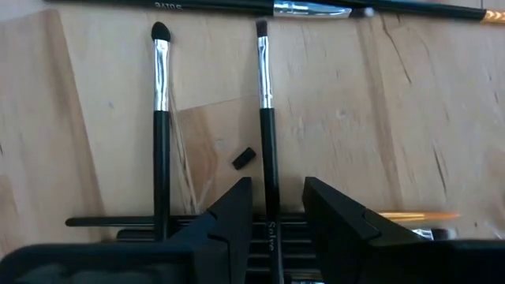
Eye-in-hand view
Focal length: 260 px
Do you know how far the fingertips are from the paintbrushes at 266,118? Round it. Approximately 1 in
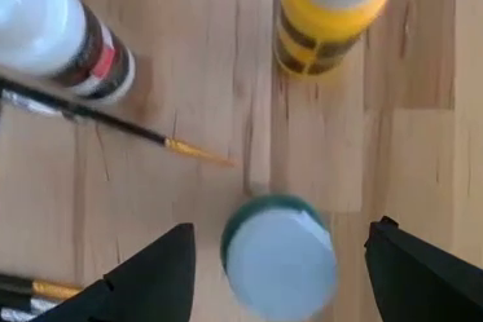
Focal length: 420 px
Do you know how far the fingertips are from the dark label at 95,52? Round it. Approximately 4 in
